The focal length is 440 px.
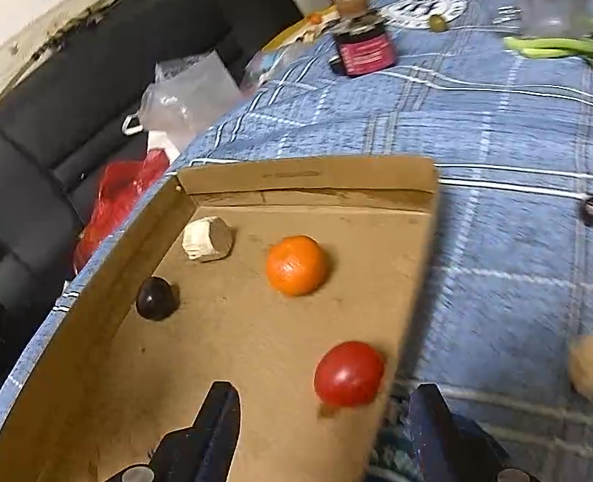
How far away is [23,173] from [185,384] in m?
0.93

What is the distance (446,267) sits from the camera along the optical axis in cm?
23.0

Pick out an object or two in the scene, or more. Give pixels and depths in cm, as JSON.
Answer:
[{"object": "tomato", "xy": [348, 374], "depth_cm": 17.7}, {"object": "orange", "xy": [297, 265], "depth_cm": 23.5}]

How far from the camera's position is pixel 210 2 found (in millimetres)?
1091

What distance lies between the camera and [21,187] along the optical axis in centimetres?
89.9

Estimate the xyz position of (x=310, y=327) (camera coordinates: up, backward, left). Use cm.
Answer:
(-4.6, -23.1, -0.7)

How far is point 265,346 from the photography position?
9.10 inches

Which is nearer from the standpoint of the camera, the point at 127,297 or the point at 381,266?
the point at 381,266

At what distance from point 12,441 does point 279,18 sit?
1277 millimetres

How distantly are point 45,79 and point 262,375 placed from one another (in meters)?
1.08

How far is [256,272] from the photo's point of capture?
0.896 ft

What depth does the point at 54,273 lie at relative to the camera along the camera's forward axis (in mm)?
933

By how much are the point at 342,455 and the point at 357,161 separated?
0.17 meters

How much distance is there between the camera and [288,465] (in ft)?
0.59

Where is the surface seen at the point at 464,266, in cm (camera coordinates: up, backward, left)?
(-1.3, -22.5, -9.1)

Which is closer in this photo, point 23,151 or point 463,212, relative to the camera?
point 463,212

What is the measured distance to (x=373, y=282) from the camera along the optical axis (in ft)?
0.78

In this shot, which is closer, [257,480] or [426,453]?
[426,453]
